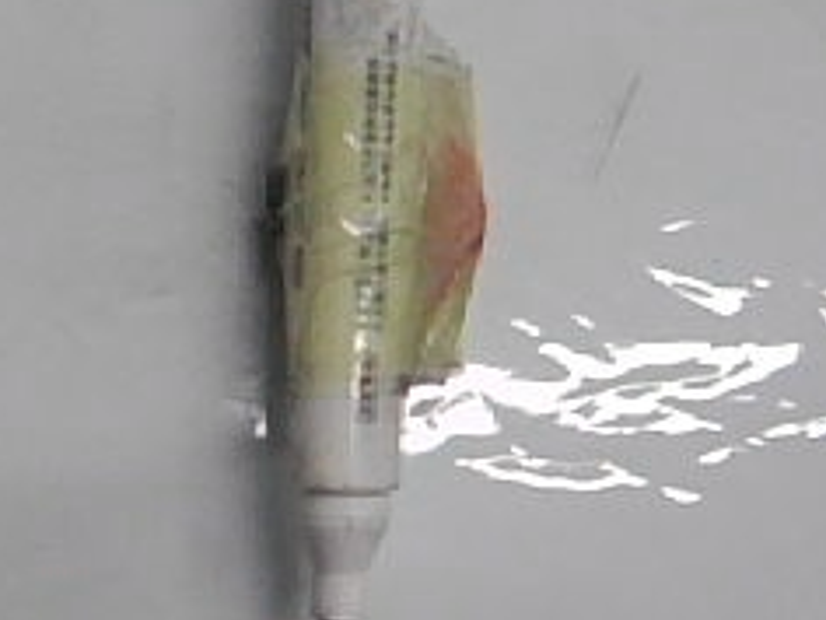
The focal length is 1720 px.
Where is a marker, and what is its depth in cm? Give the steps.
Pixel: (358, 183)
Opposite edges: (300, 171), (422, 175)
Span in the image = sqrt((422 - 300)^2 + (175 - 171)^2) = 122 px
Actual span ≈ 1.6 cm
Depth = focal length * actual span / span in the image = 1720 * 1.6 / 122 = 22.6 cm
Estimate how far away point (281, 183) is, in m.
0.238
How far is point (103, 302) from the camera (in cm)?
24.4
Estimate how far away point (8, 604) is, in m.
0.244
